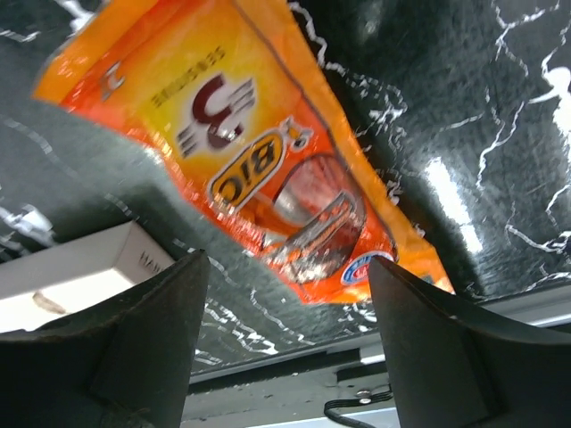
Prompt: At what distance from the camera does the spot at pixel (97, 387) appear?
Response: It's 2.6 in away.

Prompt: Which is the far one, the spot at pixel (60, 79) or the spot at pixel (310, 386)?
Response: The spot at pixel (310, 386) is deeper.

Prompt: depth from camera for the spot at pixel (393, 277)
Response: Close to 4.5 in.

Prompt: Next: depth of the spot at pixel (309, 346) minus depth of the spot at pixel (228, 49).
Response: The spot at pixel (309, 346) is 7.3 in farther back.

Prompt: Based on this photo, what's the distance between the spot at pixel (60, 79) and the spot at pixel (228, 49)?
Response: I get 1.9 in.

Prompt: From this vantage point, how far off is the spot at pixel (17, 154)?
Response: 6.1 in from the camera.

